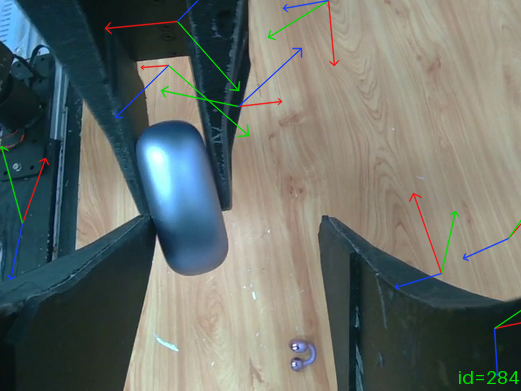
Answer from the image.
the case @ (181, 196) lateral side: left
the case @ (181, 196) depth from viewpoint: 135 mm
